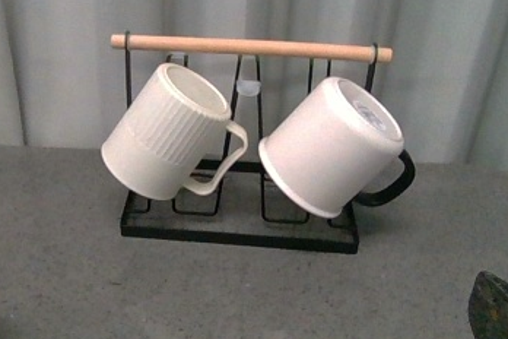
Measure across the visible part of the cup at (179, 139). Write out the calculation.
Physical span ≈ 11.3 cm
Edge pixels: (140, 194), (216, 89)
Span in the image = sqrt((216 - 140)^2 + (194 - 89)^2) = 130 px
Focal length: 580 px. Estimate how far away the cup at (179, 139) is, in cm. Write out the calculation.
Depth = focal length * physical span / span in the image = 580 * 11.3 / 130 = 50.4 cm
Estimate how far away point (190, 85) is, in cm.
50.2
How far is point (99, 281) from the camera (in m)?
0.507
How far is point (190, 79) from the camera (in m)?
0.509
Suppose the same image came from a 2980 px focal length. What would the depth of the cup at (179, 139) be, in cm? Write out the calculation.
Depth = focal length * physical span / span in the image = 2980 * 11.3 / 130 = 259.0 cm
